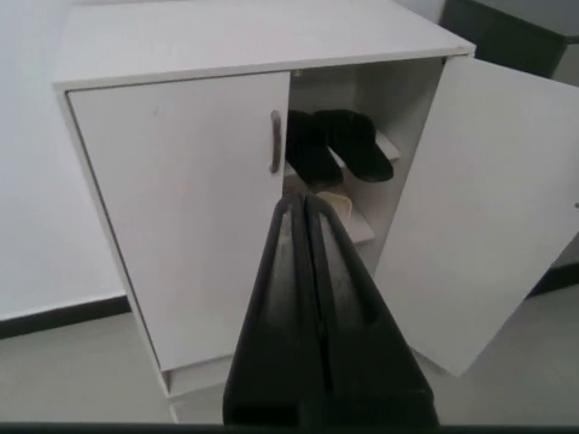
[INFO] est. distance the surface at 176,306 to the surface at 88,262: 35.0 cm
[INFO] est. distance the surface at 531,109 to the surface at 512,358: 78.1 cm
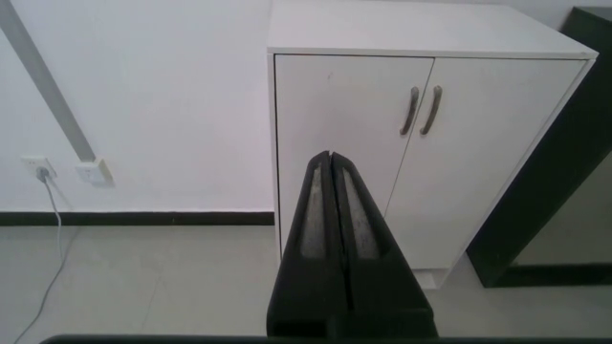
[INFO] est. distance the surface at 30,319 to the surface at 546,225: 138.1 cm
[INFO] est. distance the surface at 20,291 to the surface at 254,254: 68.9 cm
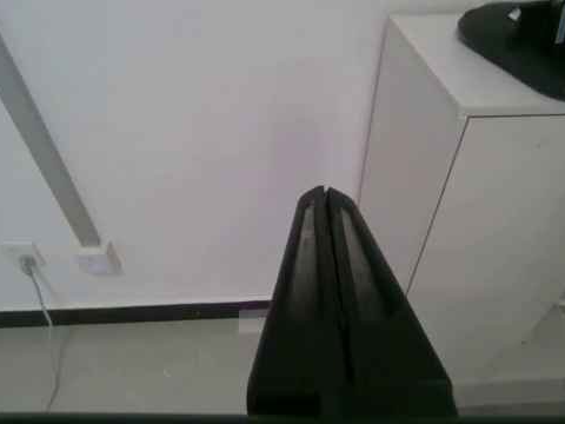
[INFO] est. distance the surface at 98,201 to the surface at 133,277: 22.7 cm
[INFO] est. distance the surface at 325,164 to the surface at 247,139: 14.4 cm
